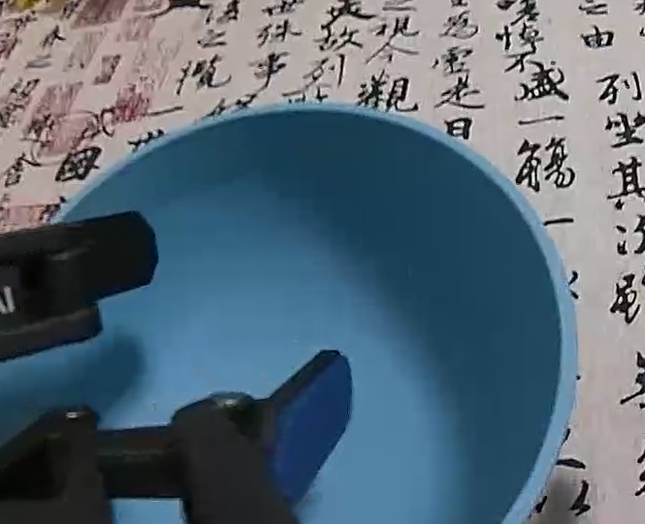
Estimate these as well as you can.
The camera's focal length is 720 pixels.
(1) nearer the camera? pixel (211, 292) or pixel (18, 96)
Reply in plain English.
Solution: Pixel (211, 292) is closer.
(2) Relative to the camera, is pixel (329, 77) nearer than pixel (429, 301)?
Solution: No
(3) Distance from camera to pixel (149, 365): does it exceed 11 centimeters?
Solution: Yes
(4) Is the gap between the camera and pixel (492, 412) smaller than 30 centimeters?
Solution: Yes
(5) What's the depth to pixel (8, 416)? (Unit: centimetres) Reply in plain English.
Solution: 17.7 centimeters.
